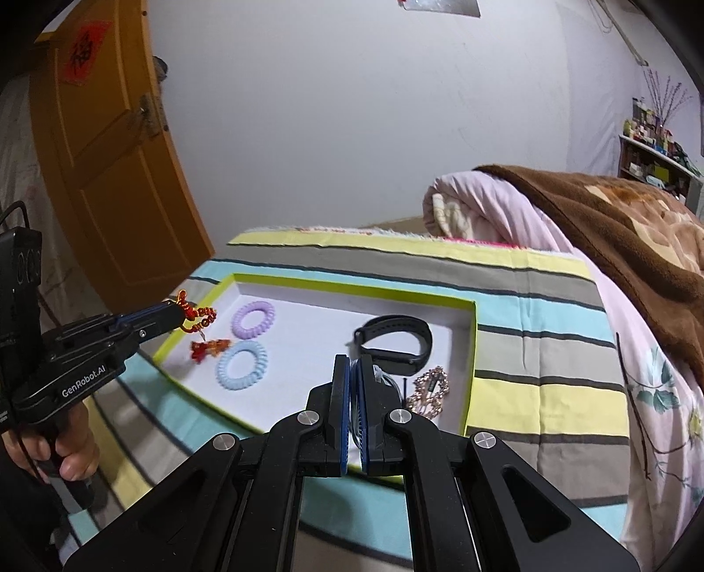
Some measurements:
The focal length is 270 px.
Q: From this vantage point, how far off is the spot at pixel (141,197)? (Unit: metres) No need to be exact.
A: Somewhere near 0.81 m.
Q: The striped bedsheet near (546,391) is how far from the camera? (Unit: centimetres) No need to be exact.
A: About 16 cm from the camera.
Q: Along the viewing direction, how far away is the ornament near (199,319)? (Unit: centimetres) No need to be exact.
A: I'd say 20 cm.
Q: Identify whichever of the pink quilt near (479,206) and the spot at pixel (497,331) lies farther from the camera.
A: The pink quilt near (479,206) is the more distant one.
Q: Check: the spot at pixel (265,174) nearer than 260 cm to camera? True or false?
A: True.
